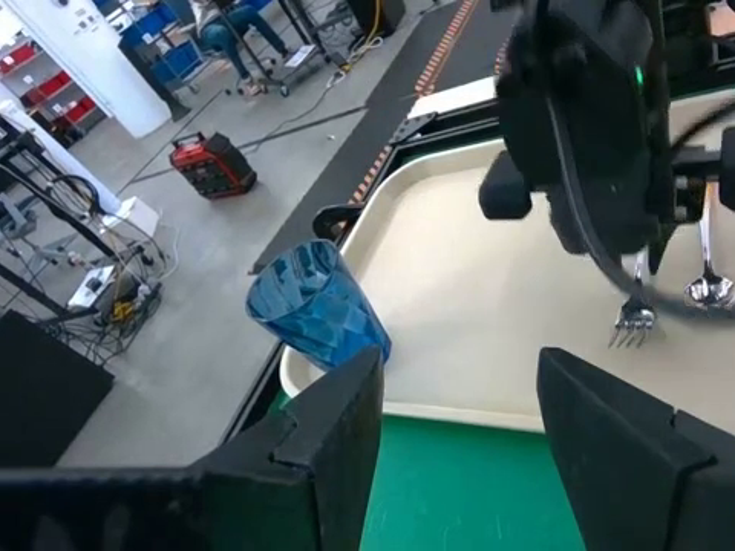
(1) Determine whether the spot at pixel x=176, y=288 is located at a distance greater than 5m from the camera.
Solution: no
(2) Measure the straight-line distance from the spot at pixel x=654, y=430 to the spot at pixel x=45, y=343. A rough figure will do. Tell me briefly.
Solution: approx 2.9m
(3) Tell me the distance from the camera to the spot at pixel x=287, y=35. A rough figure will do. Tell me briefly.
Solution: 5.6m, roughly.
(4) From where the camera is, is the spot at pixel x=55, y=303 the more distant one compared to the spot at pixel x=604, y=358?
Solution: yes
